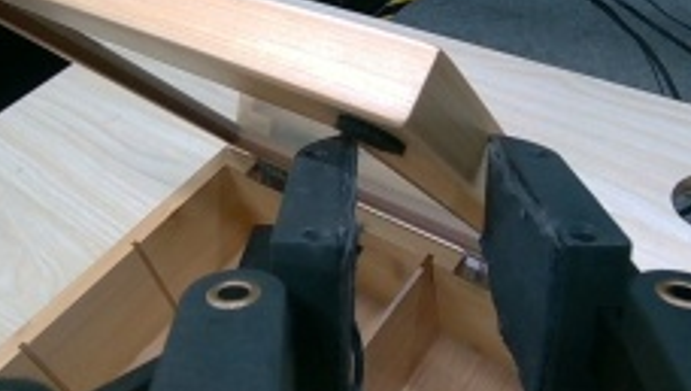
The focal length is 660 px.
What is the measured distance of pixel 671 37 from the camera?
55.51 inches

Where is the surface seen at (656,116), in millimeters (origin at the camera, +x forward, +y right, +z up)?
(449, 217, 55)

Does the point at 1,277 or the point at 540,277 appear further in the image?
the point at 1,277

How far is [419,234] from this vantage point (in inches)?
12.07

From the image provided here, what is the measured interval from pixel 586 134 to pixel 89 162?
377mm

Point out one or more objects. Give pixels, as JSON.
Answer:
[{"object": "tea box lid", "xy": [180, 22]}]

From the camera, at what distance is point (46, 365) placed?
334mm

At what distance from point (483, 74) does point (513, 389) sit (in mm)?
265

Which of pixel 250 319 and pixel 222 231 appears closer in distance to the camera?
pixel 250 319

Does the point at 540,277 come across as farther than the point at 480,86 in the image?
No

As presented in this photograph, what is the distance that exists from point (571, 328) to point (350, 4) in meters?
1.71

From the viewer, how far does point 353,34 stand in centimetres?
9.0

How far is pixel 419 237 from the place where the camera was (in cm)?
30.7

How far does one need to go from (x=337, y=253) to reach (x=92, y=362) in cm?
32.3

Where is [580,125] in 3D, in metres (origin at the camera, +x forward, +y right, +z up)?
(0.456, 0.166, 0.049)

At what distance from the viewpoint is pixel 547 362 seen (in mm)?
78

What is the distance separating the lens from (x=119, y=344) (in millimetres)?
368

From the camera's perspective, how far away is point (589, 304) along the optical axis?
0.07 metres
